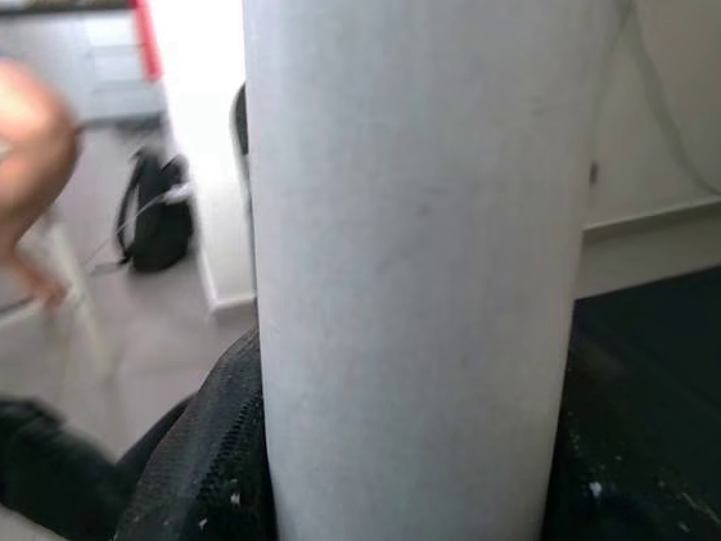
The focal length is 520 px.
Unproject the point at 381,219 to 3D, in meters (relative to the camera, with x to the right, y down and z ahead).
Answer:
(0.002, -0.005, 0.051)

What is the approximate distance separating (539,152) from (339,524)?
46 millimetres

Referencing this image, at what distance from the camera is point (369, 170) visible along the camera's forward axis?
0.051m

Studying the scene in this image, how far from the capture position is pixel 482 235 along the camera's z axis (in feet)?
0.170

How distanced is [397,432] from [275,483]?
0.059 ft

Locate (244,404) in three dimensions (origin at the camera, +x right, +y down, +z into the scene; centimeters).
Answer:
(-1.4, 1.7, 6.4)

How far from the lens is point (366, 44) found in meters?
0.051

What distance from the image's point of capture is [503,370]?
0.178 feet

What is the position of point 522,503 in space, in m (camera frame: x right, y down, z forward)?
(0.018, 0.026, 0.058)

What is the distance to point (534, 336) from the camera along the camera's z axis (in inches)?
2.19

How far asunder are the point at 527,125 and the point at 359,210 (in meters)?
0.019

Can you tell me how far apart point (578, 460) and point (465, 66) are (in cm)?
4.4

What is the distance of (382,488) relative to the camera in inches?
2.19

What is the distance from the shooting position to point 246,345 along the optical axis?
0.073m

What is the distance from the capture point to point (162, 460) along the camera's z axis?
0.060 m

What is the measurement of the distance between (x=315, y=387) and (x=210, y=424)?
0.017 m

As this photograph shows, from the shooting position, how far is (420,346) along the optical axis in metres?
0.052
